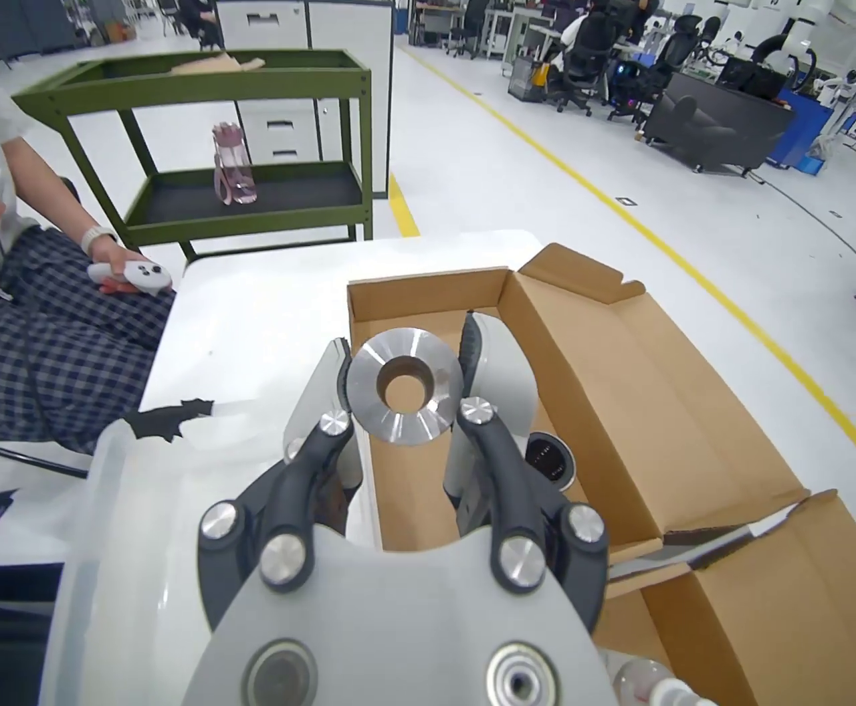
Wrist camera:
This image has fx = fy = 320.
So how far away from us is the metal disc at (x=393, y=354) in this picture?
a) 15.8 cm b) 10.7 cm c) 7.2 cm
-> b) 10.7 cm
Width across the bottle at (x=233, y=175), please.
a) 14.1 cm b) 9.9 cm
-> b) 9.9 cm
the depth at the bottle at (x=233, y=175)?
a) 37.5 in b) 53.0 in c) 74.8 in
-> a) 37.5 in
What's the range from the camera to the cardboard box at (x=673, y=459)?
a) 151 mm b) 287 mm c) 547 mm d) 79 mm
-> b) 287 mm
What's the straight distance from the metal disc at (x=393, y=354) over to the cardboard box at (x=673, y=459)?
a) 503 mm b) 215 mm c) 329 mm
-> c) 329 mm
